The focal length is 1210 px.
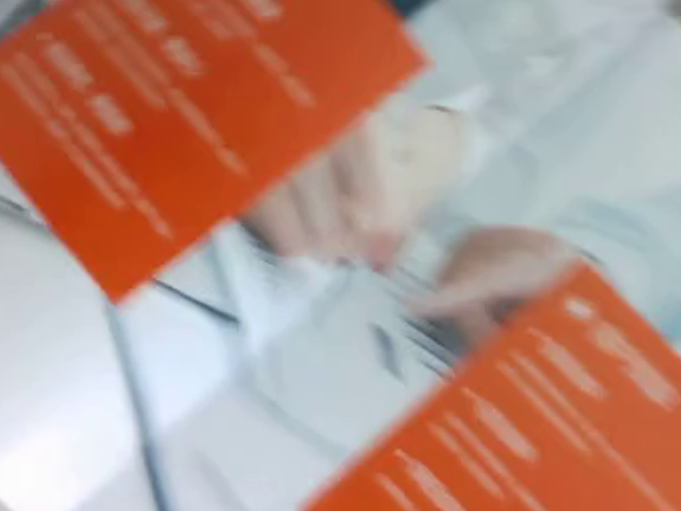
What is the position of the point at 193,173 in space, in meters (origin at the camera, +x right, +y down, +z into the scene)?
(-0.049, -0.028, 0.410)

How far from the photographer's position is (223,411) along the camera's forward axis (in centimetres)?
43.0

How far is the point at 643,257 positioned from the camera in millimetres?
436

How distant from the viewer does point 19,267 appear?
41.5cm

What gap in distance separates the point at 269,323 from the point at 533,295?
0.315ft

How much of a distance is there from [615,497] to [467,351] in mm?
71

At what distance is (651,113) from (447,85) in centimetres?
8.7

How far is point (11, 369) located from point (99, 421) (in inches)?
1.32

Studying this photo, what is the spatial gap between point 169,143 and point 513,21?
127mm

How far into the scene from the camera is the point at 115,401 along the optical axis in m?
0.41

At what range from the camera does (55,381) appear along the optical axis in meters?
0.41

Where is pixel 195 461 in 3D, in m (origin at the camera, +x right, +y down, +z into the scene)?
(-0.050, 0.072, 0.427)

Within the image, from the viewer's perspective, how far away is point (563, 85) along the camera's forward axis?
0.44m

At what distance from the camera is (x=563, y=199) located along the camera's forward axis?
0.45 m

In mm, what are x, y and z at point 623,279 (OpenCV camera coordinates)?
(102, 9, 435)

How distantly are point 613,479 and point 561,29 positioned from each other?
160mm

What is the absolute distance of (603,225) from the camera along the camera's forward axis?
441mm

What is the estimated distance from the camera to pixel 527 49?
42.9cm
